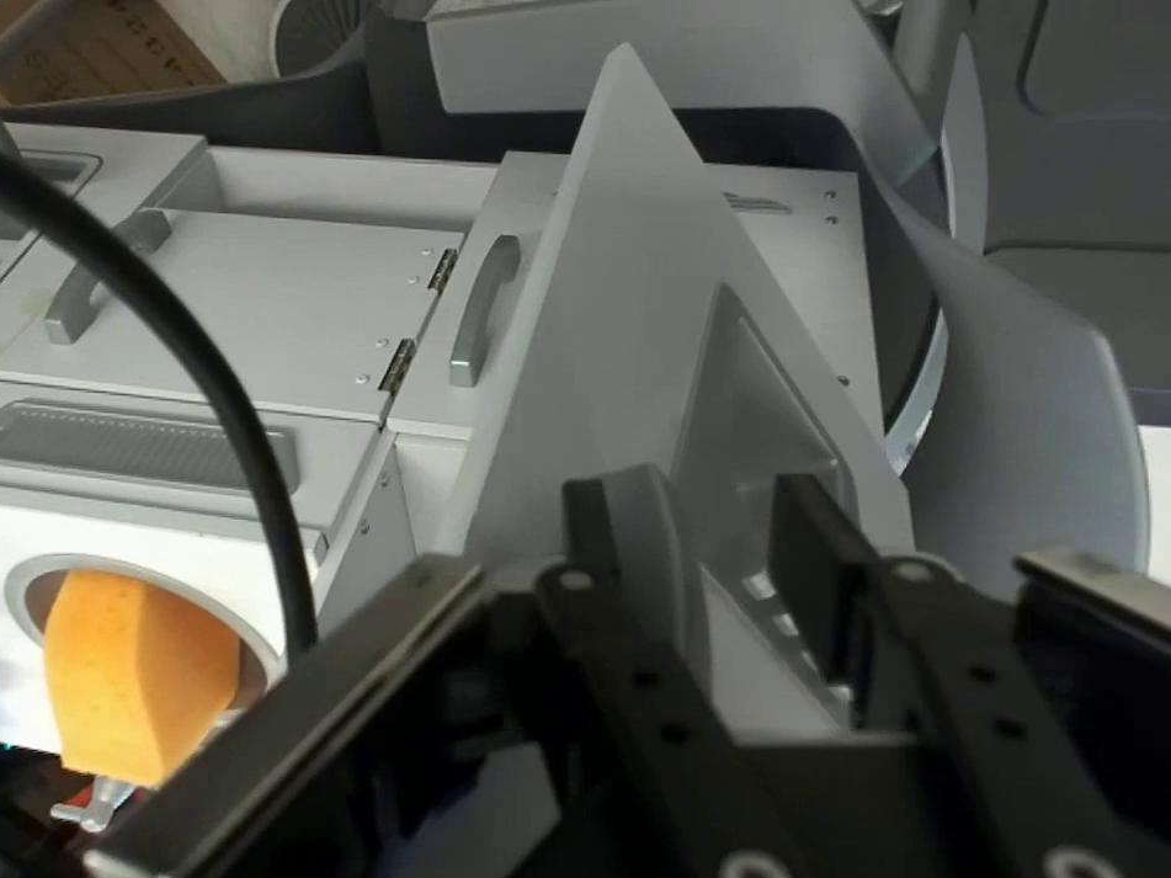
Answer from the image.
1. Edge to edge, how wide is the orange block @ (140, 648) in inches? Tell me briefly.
Around 4.2in across.
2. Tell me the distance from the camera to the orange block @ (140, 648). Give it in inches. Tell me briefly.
It's 17.9in away.
